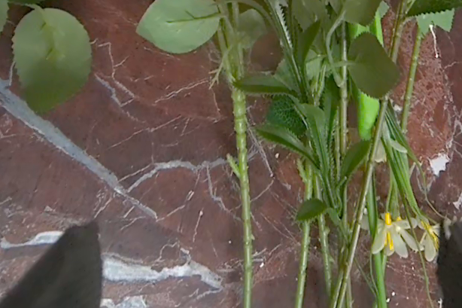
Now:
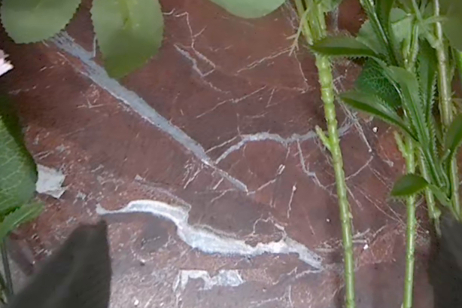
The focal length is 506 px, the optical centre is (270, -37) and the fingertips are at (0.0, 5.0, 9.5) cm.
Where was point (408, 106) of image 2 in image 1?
[313, 137]
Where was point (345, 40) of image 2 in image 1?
[264, 77]
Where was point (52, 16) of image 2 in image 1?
out of view
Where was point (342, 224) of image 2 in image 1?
[244, 246]
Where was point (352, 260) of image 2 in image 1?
[250, 278]
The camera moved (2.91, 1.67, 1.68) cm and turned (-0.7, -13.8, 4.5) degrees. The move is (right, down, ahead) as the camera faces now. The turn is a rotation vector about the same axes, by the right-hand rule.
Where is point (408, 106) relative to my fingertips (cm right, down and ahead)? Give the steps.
In image 1: (313, 137)
Lens distortion: small
With the camera's turn undone = (313, 137) rotated by (0.7, 13.8, -4.5) degrees = (455, 130)
Disparity in x = 455 - 408 = 47 px
Pixels from centre = 455 - 270 = 185 px
Depth = (focal length × move right - pixels from centre × move ahead) / disparity = (506 × 2.91 - 185 × 1.68) / 47 = (1472.46 - 310.8) / 47 = 1161.66 / 47 = 24.7 cm
Right of the camera ≈ 6.7 cm
Down from the camera ≈ 6.5 cm
Offset = (right, down, depth) - fingertips = (6.7, 6.5, 24.7) - (0.0, 5.0, 9.5) = (6.7, 1.5, 15.2) cm
Between the fingers? no
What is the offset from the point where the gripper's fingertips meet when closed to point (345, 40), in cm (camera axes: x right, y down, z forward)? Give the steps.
In image 1: (264, 77)
Lens distortion: small
With the camera's turn undone = (264, 77) rotated by (0.7, 13.8, -4.5) degrees = (397, 69)
Disparity in x = 397 - 345 = 52 px
Pixels from centre = 397 - 270 = 127 px
Depth = (focal length × move right - pixels from centre × move ahead) / disparity = (506 × 2.91 - 127 × 1.68) / 52 = (1472.46 - 213.36) / 52 = 1259.1 / 52 = 24.2 cm
Right of the camera ≈ 3.6 cm
Down from the camera ≈ 3.4 cm
Offset = (right, down, depth) - fingertips = (3.6, 3.4, 24.2) - (0.0, 5.0, 9.5) = (3.6, -1.6, 14.7) cm
Between the fingers? no
